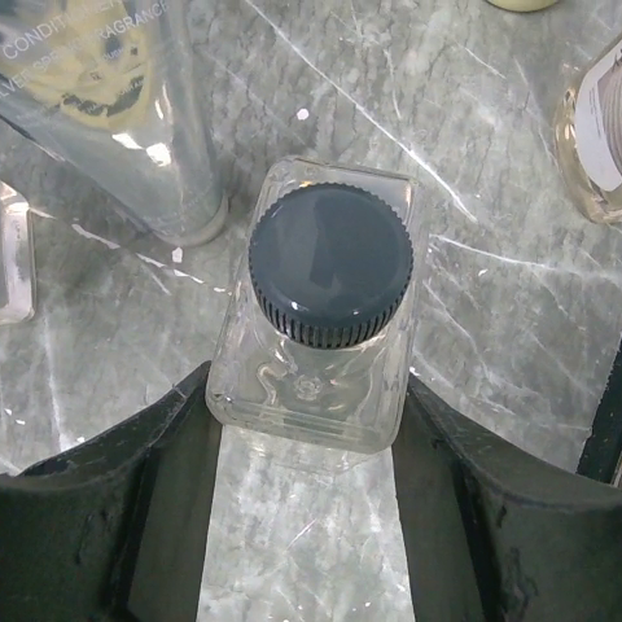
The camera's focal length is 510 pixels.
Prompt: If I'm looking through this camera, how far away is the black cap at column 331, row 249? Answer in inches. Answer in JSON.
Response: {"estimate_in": 4.2}

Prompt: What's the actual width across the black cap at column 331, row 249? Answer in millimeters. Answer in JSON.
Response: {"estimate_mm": 34}

